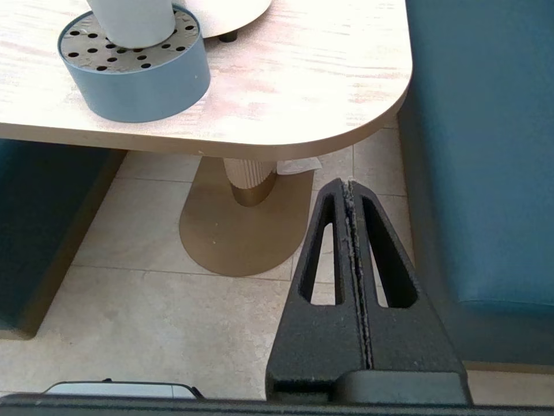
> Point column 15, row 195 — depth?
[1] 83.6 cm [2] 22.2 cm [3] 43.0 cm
1
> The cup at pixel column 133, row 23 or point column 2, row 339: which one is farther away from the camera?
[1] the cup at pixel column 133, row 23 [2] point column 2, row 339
2
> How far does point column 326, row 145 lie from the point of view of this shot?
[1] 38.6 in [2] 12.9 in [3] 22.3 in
2
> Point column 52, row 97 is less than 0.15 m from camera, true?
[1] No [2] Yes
1
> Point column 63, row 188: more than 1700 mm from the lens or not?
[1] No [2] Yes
1
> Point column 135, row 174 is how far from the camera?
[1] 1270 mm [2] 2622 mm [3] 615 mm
1
